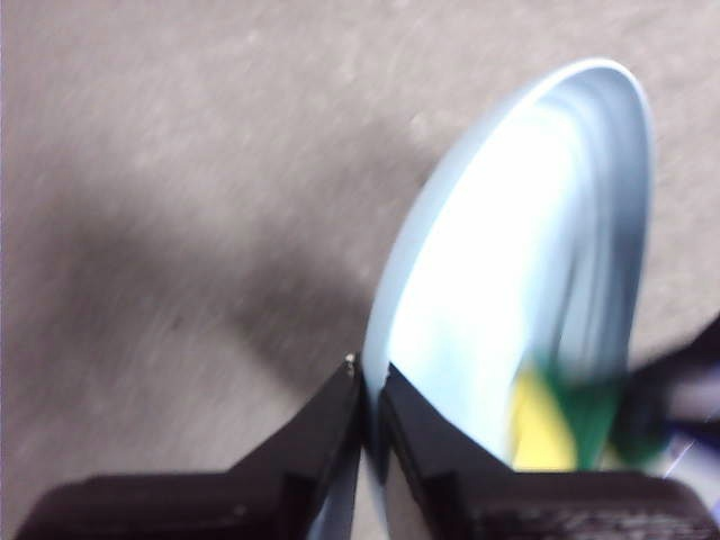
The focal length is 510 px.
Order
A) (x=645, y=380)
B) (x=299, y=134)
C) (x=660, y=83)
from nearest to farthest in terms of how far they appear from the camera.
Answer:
1. (x=645, y=380)
2. (x=299, y=134)
3. (x=660, y=83)

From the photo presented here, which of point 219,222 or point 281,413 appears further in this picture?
point 219,222

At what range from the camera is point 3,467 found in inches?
9.16

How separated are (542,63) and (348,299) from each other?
302mm

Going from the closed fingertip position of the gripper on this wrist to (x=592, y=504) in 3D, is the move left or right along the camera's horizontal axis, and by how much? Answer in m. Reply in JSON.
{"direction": "right", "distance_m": 0.023}

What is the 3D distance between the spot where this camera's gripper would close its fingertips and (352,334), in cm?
17.2

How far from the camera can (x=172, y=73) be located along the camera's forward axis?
33.8 cm

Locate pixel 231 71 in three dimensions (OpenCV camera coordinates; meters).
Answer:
(-0.094, -0.137, 0.353)

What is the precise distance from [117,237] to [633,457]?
0.27m

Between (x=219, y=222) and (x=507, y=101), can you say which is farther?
(x=219, y=222)

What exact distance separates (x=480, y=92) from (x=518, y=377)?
0.988 feet

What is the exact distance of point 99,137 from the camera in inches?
12.01

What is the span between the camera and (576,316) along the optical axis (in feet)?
0.68

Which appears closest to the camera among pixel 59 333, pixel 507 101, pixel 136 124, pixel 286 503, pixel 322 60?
pixel 286 503

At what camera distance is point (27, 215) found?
27.6 centimetres

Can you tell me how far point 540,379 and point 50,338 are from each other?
0.23 metres

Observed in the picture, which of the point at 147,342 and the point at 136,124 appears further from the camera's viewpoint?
the point at 136,124

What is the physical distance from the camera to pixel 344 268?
1.048 feet

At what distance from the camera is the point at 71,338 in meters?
0.26

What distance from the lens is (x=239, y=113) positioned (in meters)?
0.34

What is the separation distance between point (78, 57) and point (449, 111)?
0.848ft

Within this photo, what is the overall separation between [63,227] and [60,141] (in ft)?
0.18

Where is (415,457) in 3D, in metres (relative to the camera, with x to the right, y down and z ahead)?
(0.008, 0.030, 0.083)

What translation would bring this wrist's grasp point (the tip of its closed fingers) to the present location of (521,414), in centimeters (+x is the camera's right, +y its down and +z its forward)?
(5.5, 2.5, 5.3)

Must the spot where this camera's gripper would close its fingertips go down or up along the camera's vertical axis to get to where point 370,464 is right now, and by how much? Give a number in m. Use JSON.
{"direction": "down", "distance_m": 0.018}

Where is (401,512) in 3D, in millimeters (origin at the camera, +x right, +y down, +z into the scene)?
(6, 43, 91)

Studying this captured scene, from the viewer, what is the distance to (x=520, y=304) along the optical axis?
183 mm
